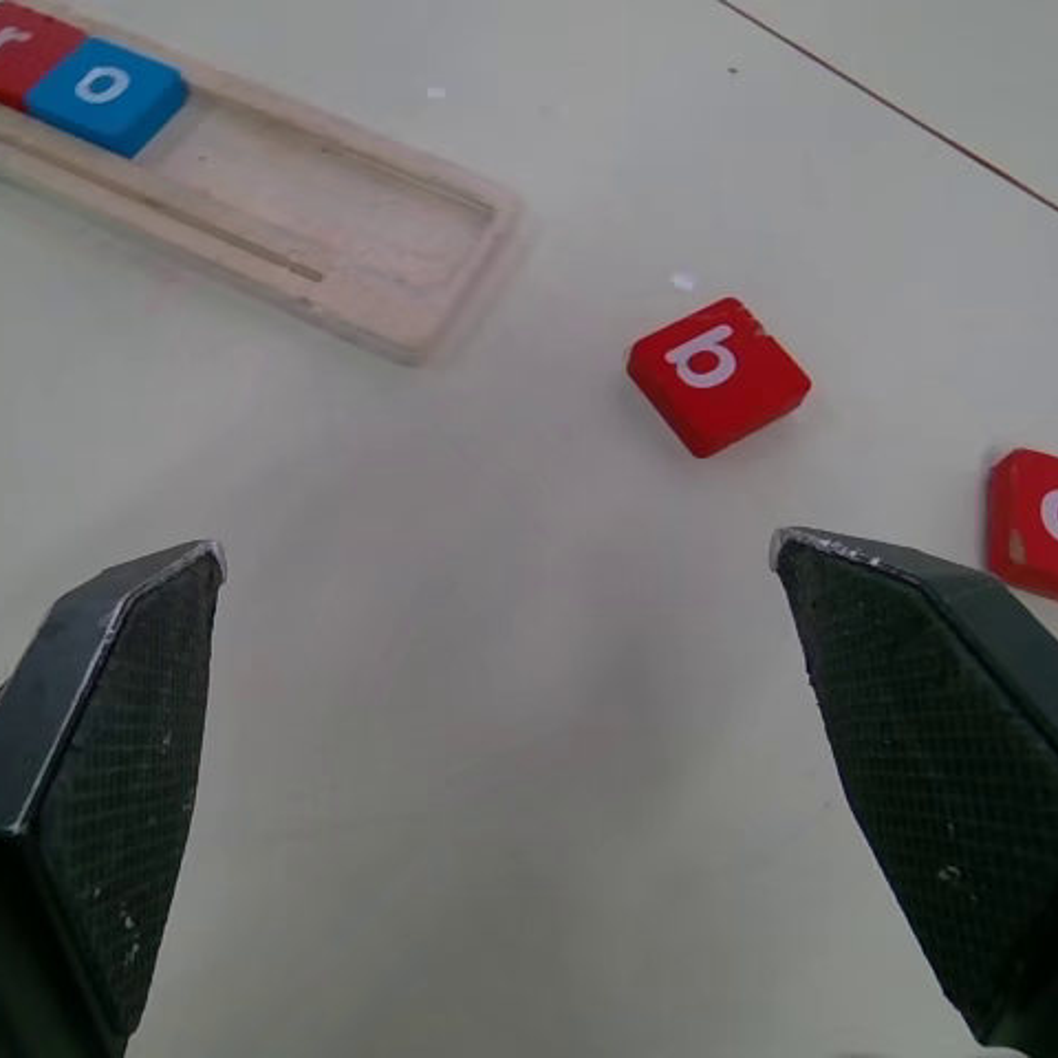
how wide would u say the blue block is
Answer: 3.5 centimetres.
